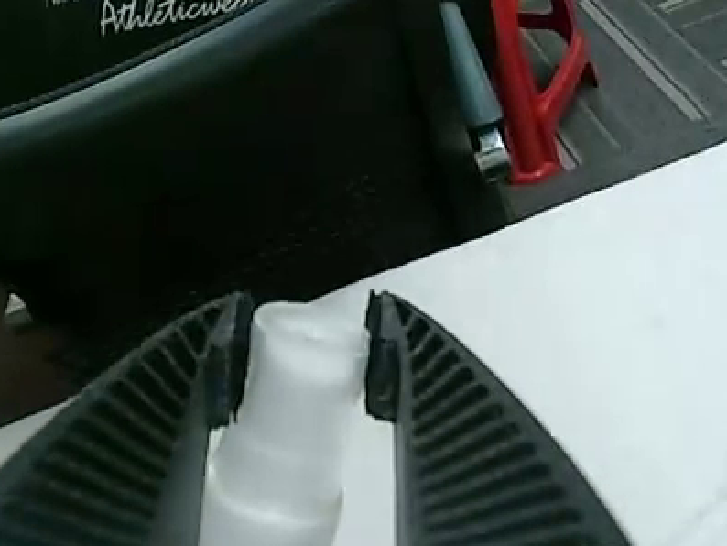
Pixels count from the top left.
**which of the point at (539, 200) and the point at (718, 323) does the camera see from farther away**
the point at (539, 200)

**Which is further into the scene, the point at (477, 312) or the point at (696, 46)?**
the point at (696, 46)

**I'd like to know the distance between the point at (477, 312) and the point at (718, 323).**
14.1 centimeters

**Is the point at (716, 120) less than 100 centimeters away from where the picture was taken?**
no

**What is the distance between the camera and the point at (411, 81)?**
61.7 centimeters

**For this image, determine the depth of the point at (475, 312).**
53.9 centimeters

**Any idea how far the point at (716, 120) is from the point at (539, 200)?**
37.1 centimeters

